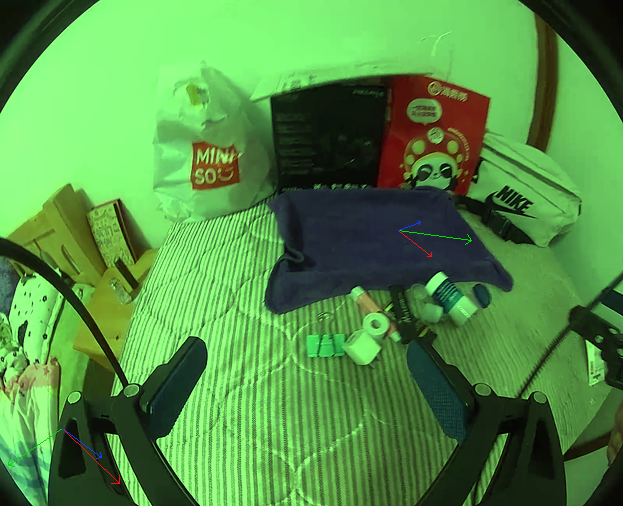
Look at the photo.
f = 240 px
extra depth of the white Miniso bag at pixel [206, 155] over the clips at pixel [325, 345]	78 millimeters.
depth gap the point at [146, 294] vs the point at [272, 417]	111 millimeters.
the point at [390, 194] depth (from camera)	428 millimeters.
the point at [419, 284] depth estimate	299 millimeters.
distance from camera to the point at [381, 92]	323 millimeters.
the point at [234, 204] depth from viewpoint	424 millimeters.
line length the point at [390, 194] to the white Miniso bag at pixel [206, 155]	341 millimeters.
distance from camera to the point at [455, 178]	427 millimeters.
